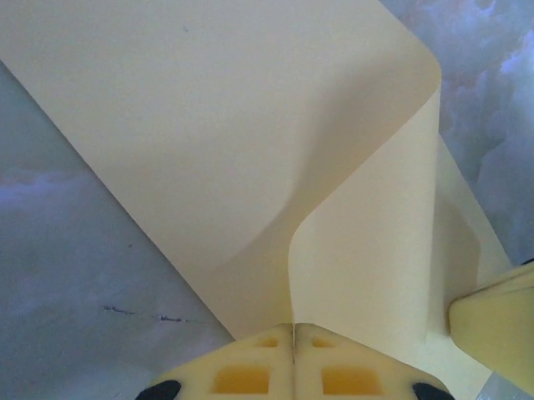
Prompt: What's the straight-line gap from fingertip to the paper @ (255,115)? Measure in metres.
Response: 0.06 metres

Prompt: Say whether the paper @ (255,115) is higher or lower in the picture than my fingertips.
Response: higher

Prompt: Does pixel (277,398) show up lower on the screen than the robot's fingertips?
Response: yes

